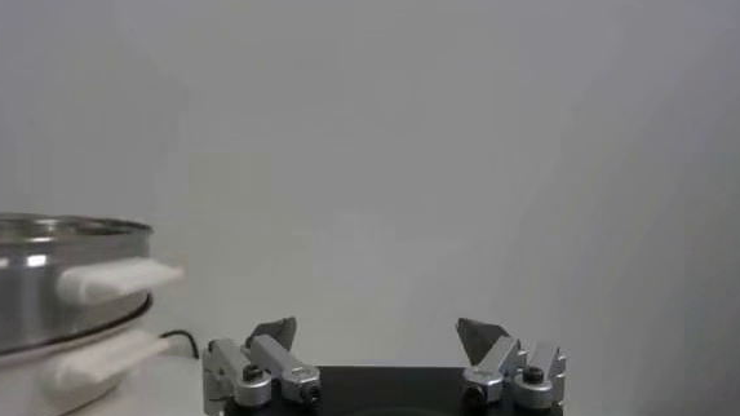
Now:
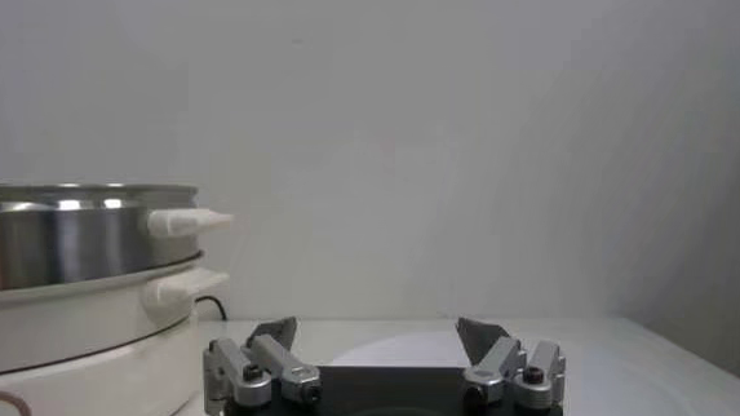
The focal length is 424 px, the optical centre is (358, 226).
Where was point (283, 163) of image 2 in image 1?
[278, 193]
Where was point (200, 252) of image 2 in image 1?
[145, 305]
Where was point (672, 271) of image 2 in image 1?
[718, 373]
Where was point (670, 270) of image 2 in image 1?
[716, 371]
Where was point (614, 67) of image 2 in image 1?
[671, 125]
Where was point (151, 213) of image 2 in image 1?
[65, 274]
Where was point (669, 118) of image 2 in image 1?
[734, 191]
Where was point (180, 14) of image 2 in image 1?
[186, 19]
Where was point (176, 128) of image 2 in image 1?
[169, 141]
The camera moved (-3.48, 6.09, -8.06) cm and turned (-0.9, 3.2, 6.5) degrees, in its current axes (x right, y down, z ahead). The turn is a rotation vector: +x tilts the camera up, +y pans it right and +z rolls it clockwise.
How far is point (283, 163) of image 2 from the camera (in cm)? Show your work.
Match in image 1: (278, 193)
Lens distortion: small
With the camera's turn undone = (278, 193) rotated by (0.9, -3.2, -6.5) degrees = (249, 197)
Disparity in x = 249 - 283 = -34 px
Pixels from centre = 249 - 358 = -109 px
Depth = (focal length · move right - pixels from centre · move ahead) / disparity = (424 · (-3.48) - (-109) · (-8.06)) / (-34) = (-1475.52 - 878.54) / (-34) = -2354.06 / (-34) = 69.2 cm
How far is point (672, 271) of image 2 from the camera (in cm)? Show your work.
Match in image 1: (718, 373)
Lens distortion: small
With the camera's turn undone = (718, 373) rotated by (0.9, -3.2, -6.5) degrees = (691, 321)
Disparity in y = 321 - 271 = 50 px
Pixels from centre = 321 - 226 = 95 px
Depth = (focal length · move down - pixels from centre · move ahead) / disparity = (424 · 6.09 - 95 · (-8.06)) / 50 = (2582.16 - (-765.7)) / 50 = 3347.86 / 50 = 67.0 cm
